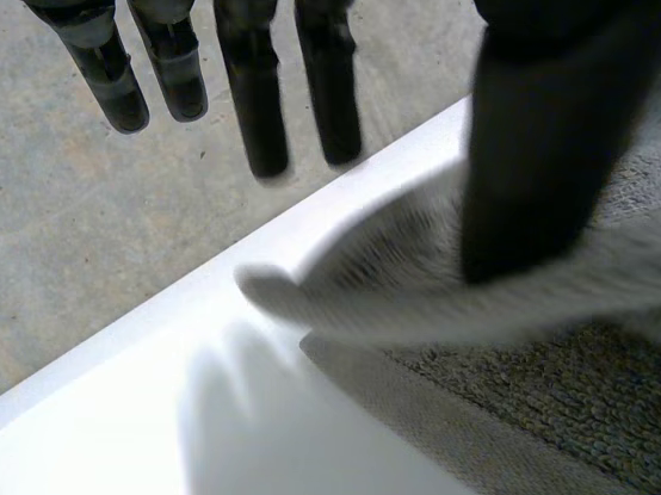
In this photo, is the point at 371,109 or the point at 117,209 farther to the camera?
the point at 371,109

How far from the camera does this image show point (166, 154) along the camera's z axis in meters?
0.481

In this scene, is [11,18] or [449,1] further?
[449,1]

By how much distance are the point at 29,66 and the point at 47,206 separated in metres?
0.130

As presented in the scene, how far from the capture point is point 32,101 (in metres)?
0.430

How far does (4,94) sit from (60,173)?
0.082 meters

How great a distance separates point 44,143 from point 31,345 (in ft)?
0.645

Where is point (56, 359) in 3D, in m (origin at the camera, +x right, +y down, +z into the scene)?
(-0.273, 0.112, 0.459)

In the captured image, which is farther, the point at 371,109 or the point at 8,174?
the point at 371,109

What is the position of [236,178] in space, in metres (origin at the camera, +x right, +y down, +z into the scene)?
(-0.103, -0.076, 0.513)

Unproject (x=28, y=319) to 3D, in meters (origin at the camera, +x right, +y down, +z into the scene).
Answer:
(-0.295, 0.070, 0.449)

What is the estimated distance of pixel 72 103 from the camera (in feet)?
1.452

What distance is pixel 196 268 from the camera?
503mm

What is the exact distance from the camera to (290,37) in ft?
1.695

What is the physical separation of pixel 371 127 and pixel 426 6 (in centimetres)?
16.8

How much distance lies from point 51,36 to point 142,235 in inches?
7.95

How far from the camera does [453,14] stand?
0.597 metres

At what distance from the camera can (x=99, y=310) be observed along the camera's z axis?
47.3 centimetres

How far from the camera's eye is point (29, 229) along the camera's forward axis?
0.441 metres

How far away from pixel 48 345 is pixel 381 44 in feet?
1.619

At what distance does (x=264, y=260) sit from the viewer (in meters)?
0.433
